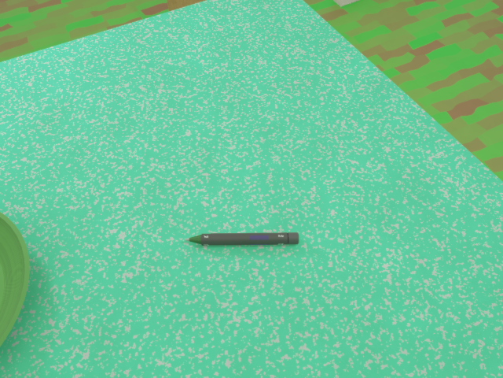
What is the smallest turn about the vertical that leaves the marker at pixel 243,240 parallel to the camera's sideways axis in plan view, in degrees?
0 degrees
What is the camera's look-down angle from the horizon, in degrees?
53 degrees
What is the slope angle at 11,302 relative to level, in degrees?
35 degrees
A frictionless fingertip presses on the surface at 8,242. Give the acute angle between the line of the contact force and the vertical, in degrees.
35 degrees
